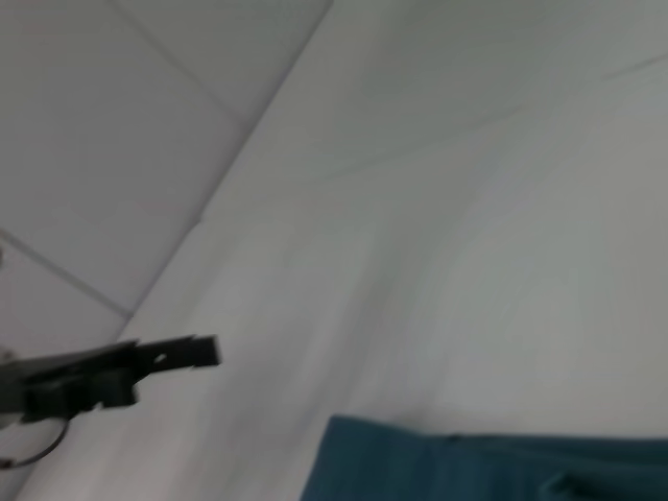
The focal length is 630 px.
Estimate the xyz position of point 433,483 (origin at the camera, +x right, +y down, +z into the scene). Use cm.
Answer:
(4.5, 11.0, 30.4)

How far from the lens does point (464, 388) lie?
14.39 inches

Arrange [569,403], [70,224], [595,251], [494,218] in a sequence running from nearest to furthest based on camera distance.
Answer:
[569,403] → [595,251] → [494,218] → [70,224]

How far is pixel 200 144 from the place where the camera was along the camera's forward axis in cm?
102.7

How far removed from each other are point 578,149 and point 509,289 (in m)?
0.113

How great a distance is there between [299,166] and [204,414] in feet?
1.153

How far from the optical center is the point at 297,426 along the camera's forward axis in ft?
1.513

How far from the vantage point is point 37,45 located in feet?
2.893

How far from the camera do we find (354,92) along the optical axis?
82.5 cm

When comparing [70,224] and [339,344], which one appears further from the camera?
[70,224]

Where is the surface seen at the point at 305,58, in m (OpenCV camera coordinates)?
(-0.061, -0.342, 1.114)

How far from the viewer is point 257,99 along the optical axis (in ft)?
3.601

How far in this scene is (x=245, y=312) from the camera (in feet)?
2.135

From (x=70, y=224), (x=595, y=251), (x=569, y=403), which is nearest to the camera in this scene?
(x=569, y=403)

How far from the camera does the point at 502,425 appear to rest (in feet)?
1.086

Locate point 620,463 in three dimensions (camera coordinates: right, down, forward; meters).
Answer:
(0.116, 0.087, 0.265)

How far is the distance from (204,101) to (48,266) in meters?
0.357

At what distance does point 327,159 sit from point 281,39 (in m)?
0.477

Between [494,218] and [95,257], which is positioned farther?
[95,257]

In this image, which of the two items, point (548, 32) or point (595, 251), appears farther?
point (548, 32)

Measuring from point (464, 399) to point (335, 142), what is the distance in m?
0.463

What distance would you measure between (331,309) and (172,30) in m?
0.674

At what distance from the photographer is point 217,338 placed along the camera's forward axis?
0.661 m
